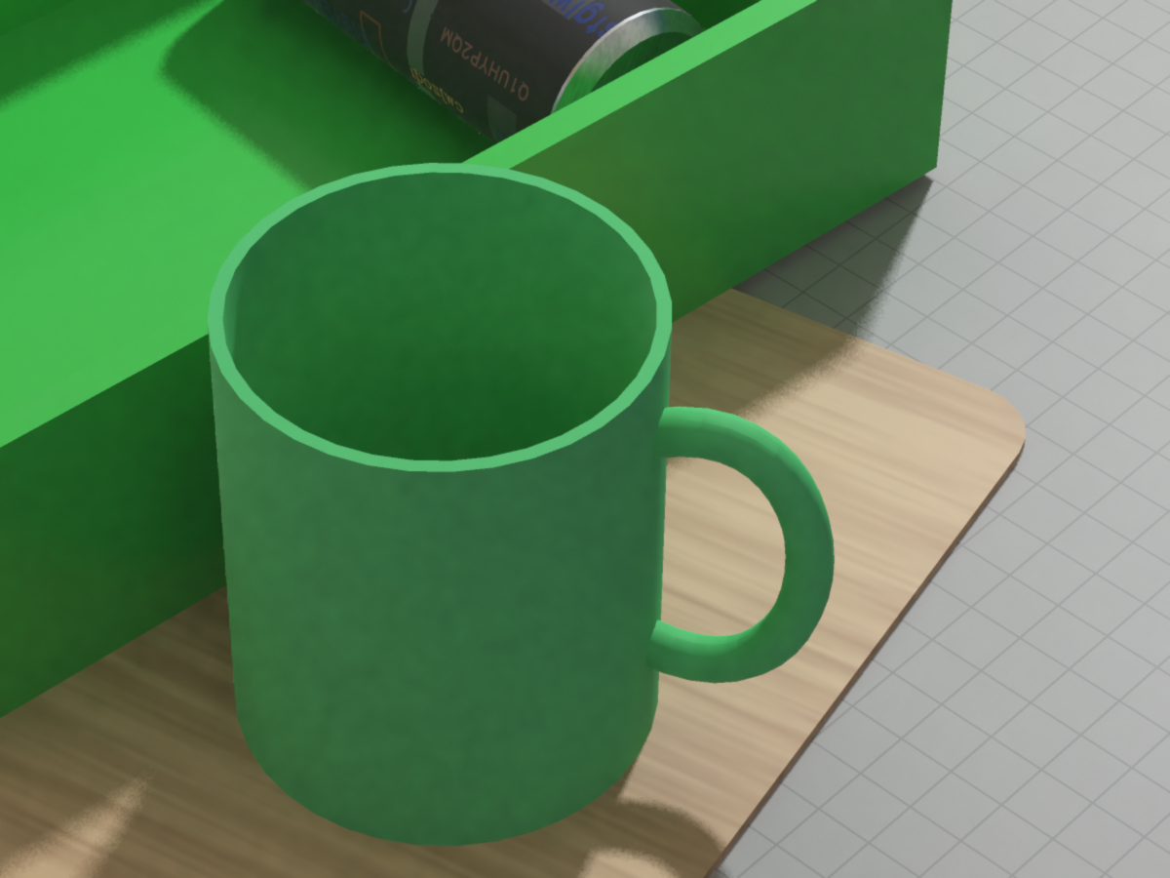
Compute the depth of point (284, 87) in camera coordinates. Tell me briefly.
Close to 99.3 cm.
Which of point (461, 152) or point (623, 563) is the shorter distance from the camera? Tell me briefly.
Closer: point (623, 563)
Check which of point (439, 793) and point (856, 296) is farther from the camera. Answer in a sentence.
That's point (856, 296).
If I'm looking through this camera, how far away is the mug @ (471, 575)? Tell me briefly.
Estimated at 76.1 cm.
How far off is point (471, 282) from whoever took this picture? Answer in a sentence.
It's roughly 82.5 cm from the lens.
What's the z-distance of point (183, 305) from the camera? Tell me briefly.
93.2 cm.
how far the mug @ (471, 575) from point (471, 282)
Answer in a sentence.
The distance is about 8.8 cm.
